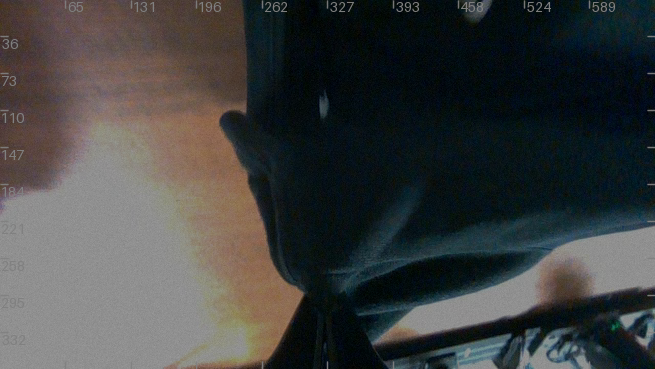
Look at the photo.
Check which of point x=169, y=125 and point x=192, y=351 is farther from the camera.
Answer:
In terms of distance to the camera, between point x=169, y=125 and point x=192, y=351 the larger belongs to point x=192, y=351.
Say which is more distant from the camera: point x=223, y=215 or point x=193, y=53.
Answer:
Comparing point x=193, y=53 and point x=223, y=215, the more distant object is point x=223, y=215.
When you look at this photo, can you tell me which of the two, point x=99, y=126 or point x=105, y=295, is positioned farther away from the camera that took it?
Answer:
Measured from the camera, the farther of point x=99, y=126 and point x=105, y=295 is point x=105, y=295.
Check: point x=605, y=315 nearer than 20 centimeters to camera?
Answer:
No.
